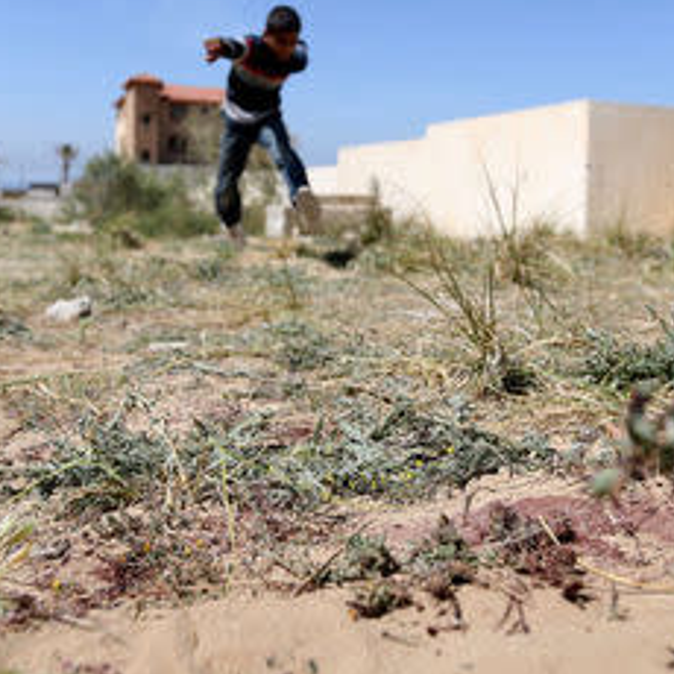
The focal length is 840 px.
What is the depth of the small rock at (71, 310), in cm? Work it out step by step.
Opposite edges: (44, 313), (92, 305)
Physical span ≈ 23.3 cm
Span in pixels = √((92 - 44)² + (313 - 305)²) = 49 px
Distance = focal length · physical span / span in pixels = 840 · 23.3 / 49 = 399.4 cm
